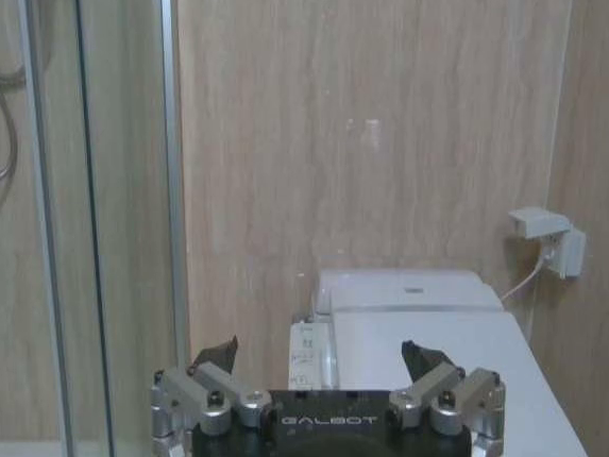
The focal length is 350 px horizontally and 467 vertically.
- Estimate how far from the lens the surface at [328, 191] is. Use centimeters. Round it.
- Its depth is about 99cm.
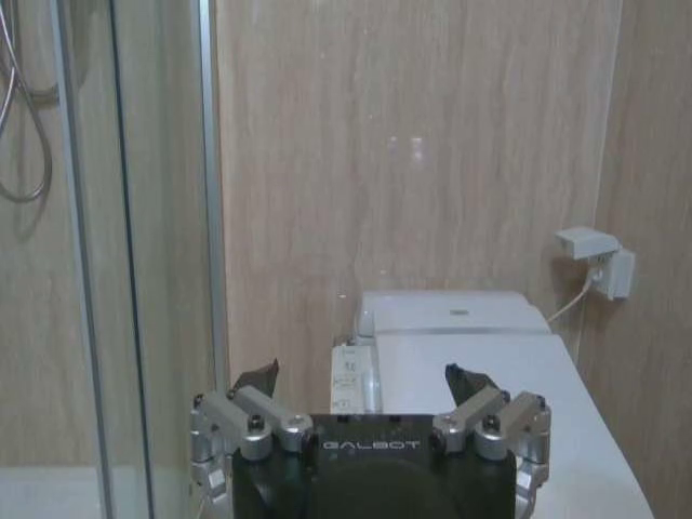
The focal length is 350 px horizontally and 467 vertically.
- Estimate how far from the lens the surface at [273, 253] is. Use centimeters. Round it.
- Its depth is about 99cm.
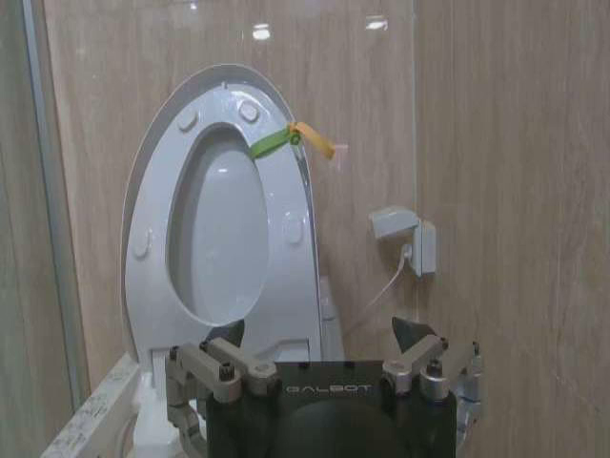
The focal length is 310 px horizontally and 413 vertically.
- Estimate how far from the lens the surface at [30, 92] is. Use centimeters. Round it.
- Its depth is about 88cm.
